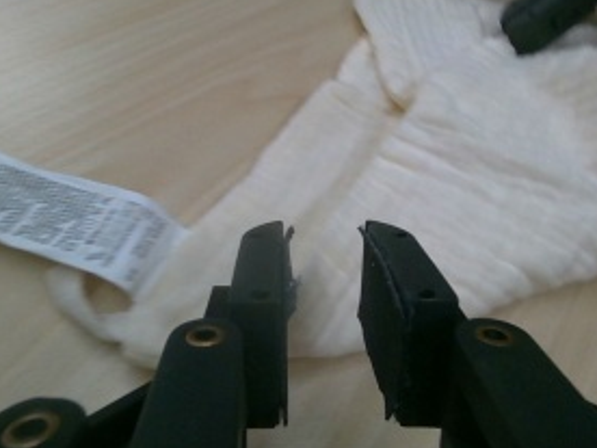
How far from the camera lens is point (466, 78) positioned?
21.5cm

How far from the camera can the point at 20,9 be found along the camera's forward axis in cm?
20.1

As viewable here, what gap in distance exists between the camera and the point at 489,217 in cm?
16.2

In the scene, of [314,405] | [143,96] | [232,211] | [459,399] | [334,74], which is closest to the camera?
[459,399]

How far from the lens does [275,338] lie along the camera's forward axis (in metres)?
0.076

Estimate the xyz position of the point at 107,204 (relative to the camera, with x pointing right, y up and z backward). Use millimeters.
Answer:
(-63, 6, -151)

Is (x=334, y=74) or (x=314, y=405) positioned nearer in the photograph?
(x=314, y=405)

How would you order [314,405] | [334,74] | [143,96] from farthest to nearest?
[334,74] > [143,96] > [314,405]

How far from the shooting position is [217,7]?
0.231m

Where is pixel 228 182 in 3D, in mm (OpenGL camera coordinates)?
(-25, 15, -168)

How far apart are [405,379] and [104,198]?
116 millimetres

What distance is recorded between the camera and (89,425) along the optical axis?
5.9cm

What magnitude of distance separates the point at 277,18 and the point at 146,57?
74 mm

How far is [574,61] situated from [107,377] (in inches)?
9.00

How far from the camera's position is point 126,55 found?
19.7 centimetres

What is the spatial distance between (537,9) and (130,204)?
21.7 centimetres

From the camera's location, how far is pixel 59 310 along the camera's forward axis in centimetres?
12.9

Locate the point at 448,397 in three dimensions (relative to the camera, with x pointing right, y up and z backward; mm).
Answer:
(24, -28, -76)

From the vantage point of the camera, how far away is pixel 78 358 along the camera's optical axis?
123 mm

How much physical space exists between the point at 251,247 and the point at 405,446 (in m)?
0.075

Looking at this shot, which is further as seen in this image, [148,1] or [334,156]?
[148,1]

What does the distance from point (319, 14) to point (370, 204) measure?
0.433 feet
